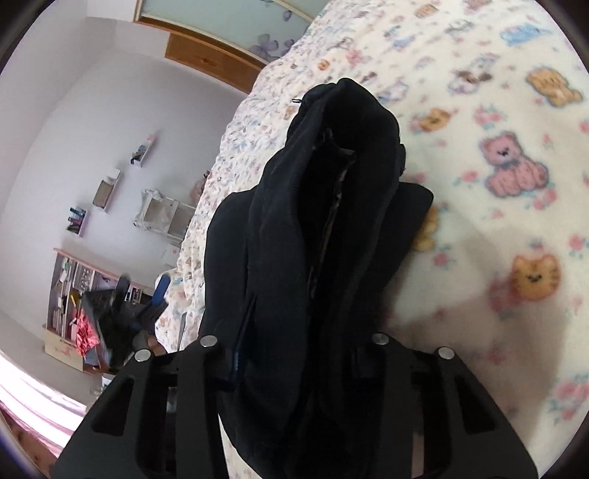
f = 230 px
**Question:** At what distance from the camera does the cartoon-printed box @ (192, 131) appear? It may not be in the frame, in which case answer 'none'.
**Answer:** none

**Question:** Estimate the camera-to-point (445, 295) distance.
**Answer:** Somewhere near 3.1in.

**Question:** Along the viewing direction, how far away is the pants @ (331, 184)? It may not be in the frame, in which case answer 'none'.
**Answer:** The pants @ (331, 184) sits about 4.1in away.

